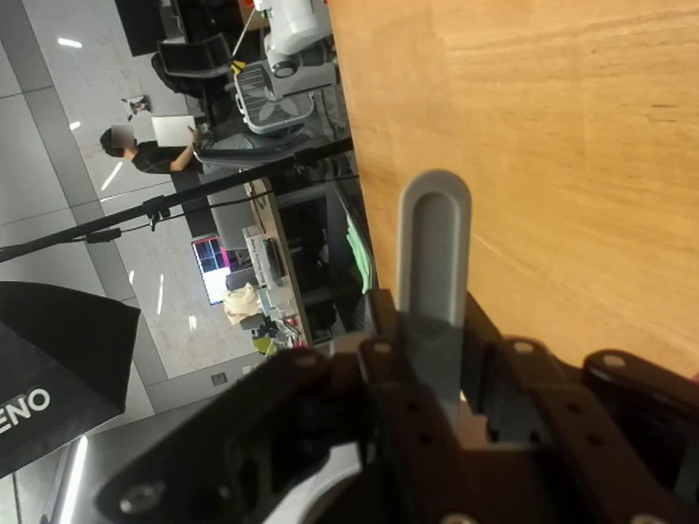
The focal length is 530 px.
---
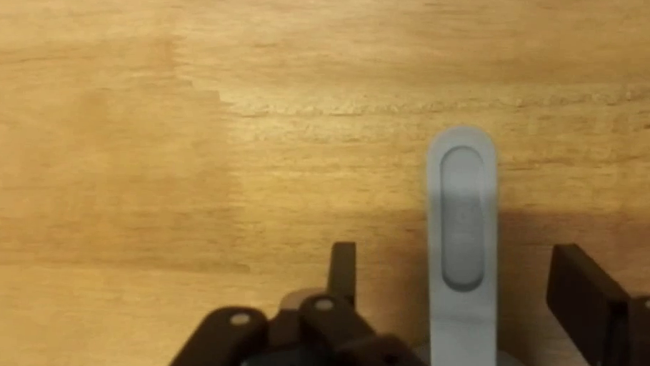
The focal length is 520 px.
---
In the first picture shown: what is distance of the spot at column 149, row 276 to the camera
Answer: about 545.1 centimetres
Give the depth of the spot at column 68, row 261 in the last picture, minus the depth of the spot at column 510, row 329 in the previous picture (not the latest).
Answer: -19.6 centimetres
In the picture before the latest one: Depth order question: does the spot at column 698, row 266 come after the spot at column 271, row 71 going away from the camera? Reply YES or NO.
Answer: NO
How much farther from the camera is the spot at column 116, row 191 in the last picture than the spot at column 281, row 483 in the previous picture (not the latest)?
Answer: 11.9 centimetres
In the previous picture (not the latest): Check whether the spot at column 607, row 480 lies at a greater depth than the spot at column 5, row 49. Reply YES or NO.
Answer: NO
